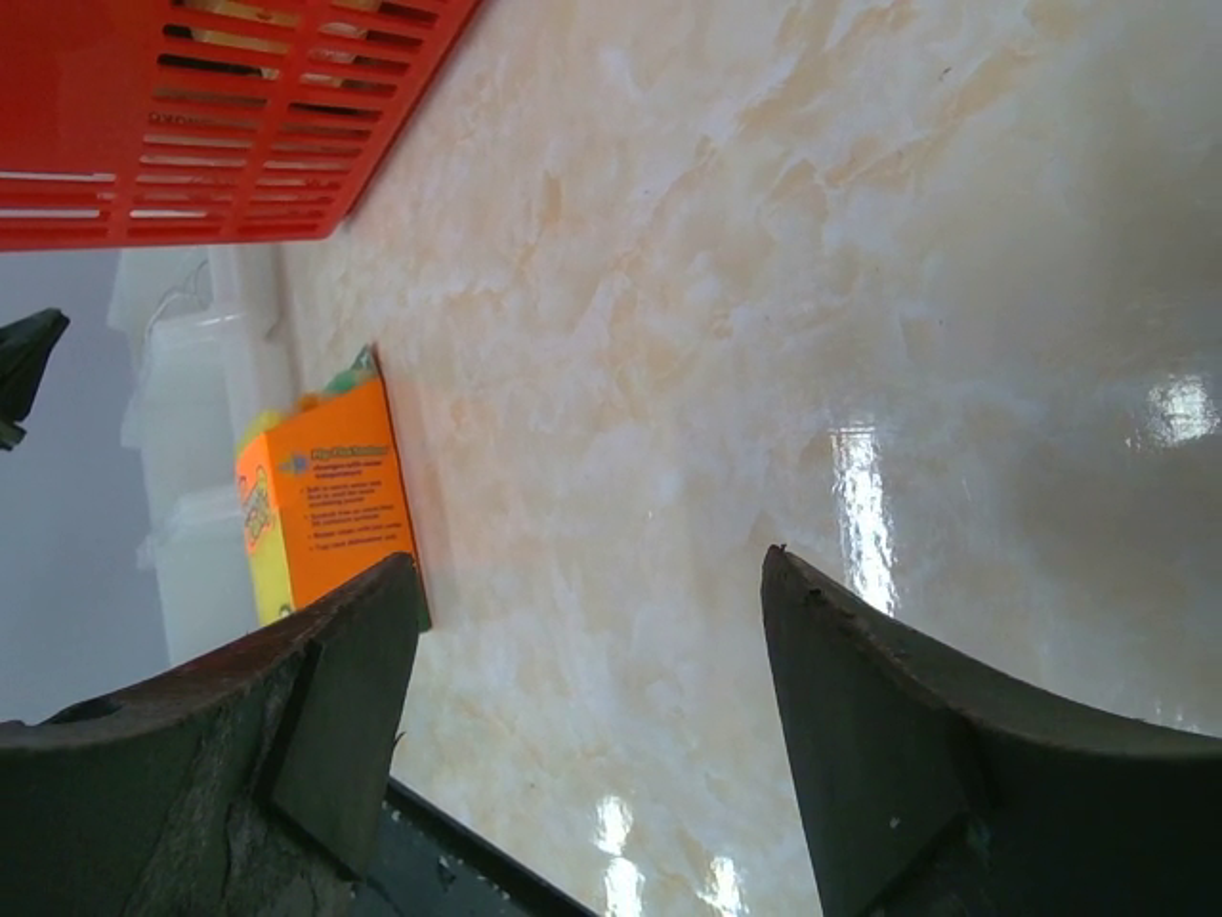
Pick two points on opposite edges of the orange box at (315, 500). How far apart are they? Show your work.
Physical size ≈ 8.4 cm
Edges: (244, 515), (402, 484)
Size in the image = √((402 - 244)² + (515 - 484)²) = 161 px
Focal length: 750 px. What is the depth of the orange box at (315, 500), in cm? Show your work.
Distance from the camera = focal length × physical size / size in the image = 750 × 8.4 / 161 = 39.1 cm
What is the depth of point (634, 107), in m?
0.238
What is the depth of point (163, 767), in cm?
6.0
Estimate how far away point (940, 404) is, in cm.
16.8
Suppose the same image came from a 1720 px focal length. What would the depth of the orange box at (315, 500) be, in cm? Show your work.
Distance from the camera = focal length × physical size / size in the image = 1720 × 8.4 / 161 = 89.7 cm
